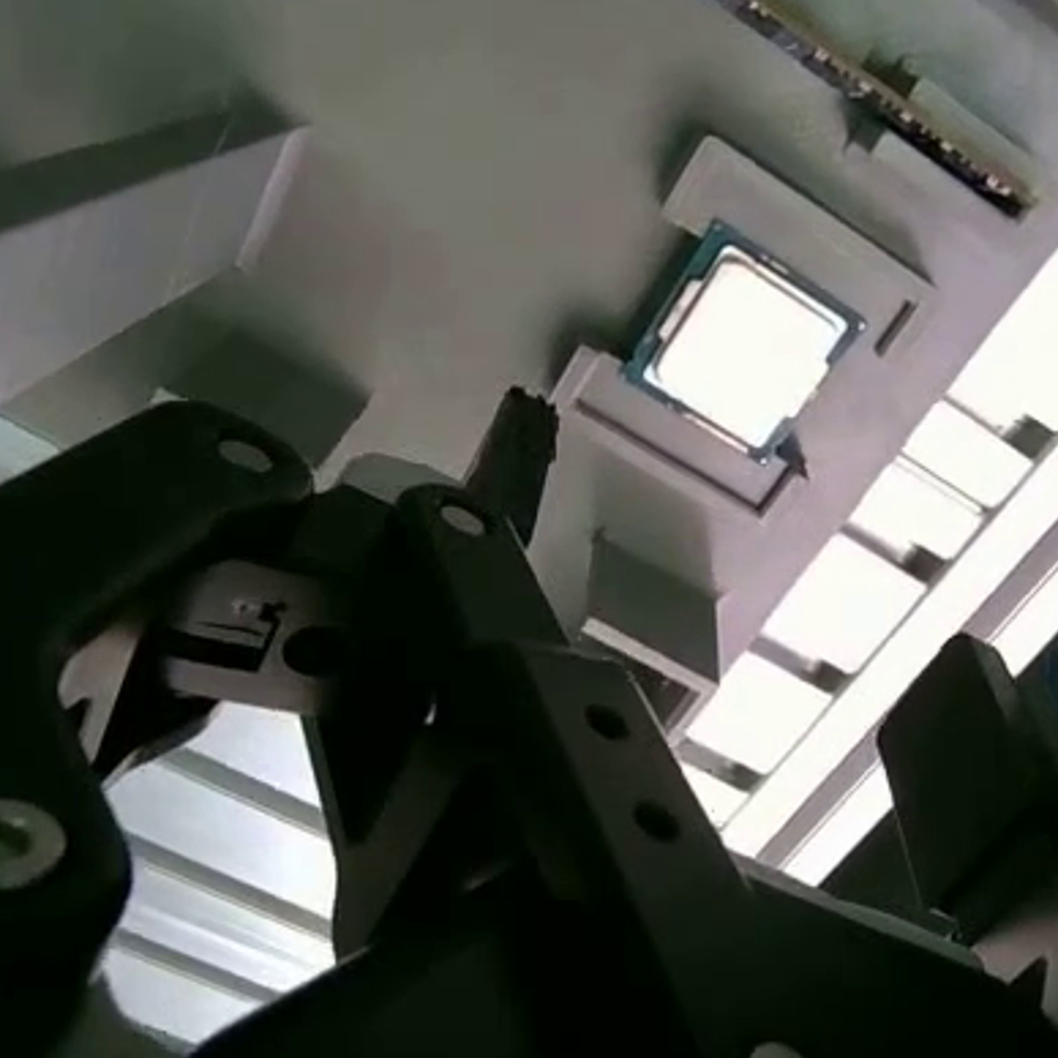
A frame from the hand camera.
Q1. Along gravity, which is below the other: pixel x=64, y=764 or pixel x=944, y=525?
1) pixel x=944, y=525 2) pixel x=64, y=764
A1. 1

